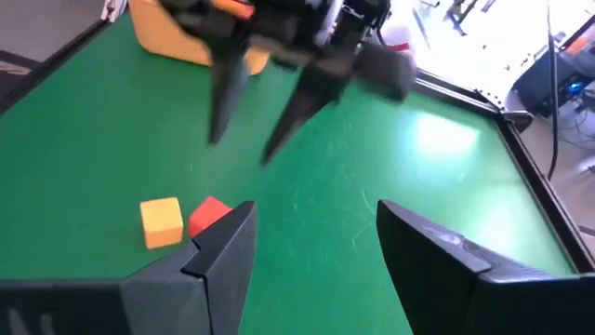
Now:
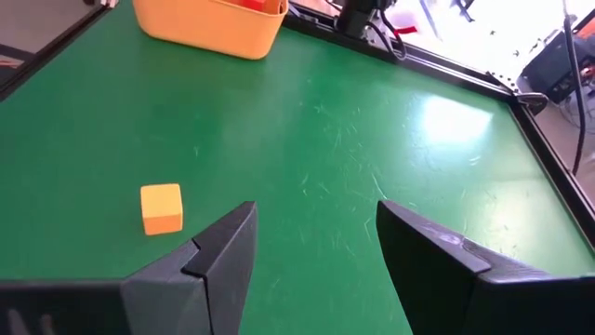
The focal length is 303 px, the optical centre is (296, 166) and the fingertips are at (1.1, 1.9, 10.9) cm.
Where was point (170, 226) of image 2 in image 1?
[170, 238]
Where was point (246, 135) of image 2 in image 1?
[240, 150]
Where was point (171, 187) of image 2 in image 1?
[170, 200]
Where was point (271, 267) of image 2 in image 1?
[261, 279]
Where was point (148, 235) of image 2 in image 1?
[149, 249]
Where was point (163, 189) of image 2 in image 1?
[162, 202]
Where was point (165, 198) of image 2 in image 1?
[166, 210]
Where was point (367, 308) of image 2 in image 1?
[354, 320]
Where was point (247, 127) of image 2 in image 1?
[241, 143]
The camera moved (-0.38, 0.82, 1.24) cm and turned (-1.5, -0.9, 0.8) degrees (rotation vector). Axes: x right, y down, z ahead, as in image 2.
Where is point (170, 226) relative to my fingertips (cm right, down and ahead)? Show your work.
In image 1: (170, 238)
Lens distortion: small
Without the rotation = (170, 238) rotated by (1.5, 0.9, -0.8) degrees = (177, 231)
Parallax in x = 177 - 170 = 7 px, too small to triangulate
Estimated depth ~ 24.7 cm
Right of the camera = (x - centre x) * depth / focal length = (170 - 296) * 24.7 / 303 = -10.3 cm
Down from the camera = (y - centre y) * depth / focal length = (226 - 166) * 24.7 / 303 = 4.9 cm
From the fingertips = (right, down, depth) - fingertips = (-10.3, 4.9, 24.7) - (1.1, 1.9, 10.9) = (-11.4, 3.0, 13.8) cm
If I closed now, would that point be between the fingertips? no
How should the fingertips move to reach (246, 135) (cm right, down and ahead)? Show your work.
In image 1: (240, 150)
Lens distortion: small
Without the rotation = (240, 150) rotated by (1.5, 0.9, -0.8) degrees = (245, 143)
Parallax in y = 143 - 135 = 8 px, too small to triangulate
Estimated depth ~ 34.9 cm
Right of the camera = (x - centre x) * depth / focal length = (246 - 296) * 34.9 / 303 = -5.8 cm
Down from the camera = (y - centre y) * depth / focal length = (135 - 166) * 34.9 / 303 = -3.6 cm
From the fingertips = (right, down, depth) - fingertips = (-5.8, -3.6, 34.9) - (1.1, 1.9, 10.9) = (-6.9, -5.5, 24.0) cm
If I closed now, would that point be between the fingertips? no
